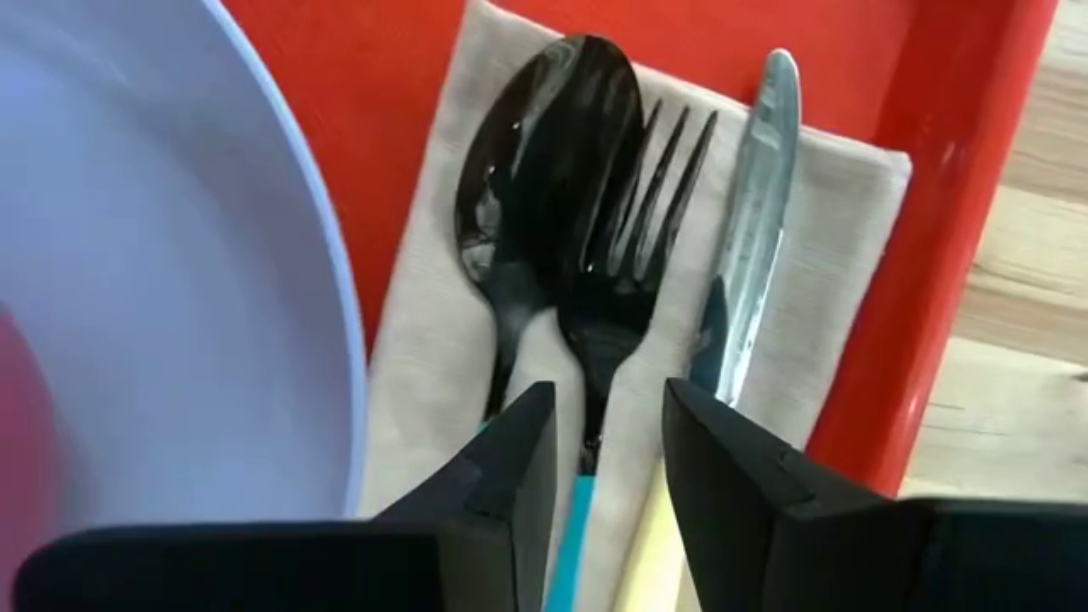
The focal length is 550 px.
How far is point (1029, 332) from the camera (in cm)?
15.7
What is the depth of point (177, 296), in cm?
14.2
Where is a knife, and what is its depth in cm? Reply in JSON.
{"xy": [757, 201], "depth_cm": 13.8}
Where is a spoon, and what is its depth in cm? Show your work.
Pixel: (565, 116)
Endpoints: (459, 186), (568, 244)
Span in the image = √((568 − 459)² + (244 − 186)²) = 123 px
True span ≈ 3.0 cm
Distance = focal length × true span / span in the image = 550 × 3.0 / 123 = 13.4 cm
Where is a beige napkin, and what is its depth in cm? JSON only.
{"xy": [436, 334], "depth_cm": 14.1}
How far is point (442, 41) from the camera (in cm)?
14.0
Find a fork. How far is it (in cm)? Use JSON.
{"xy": [614, 279], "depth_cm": 13.7}
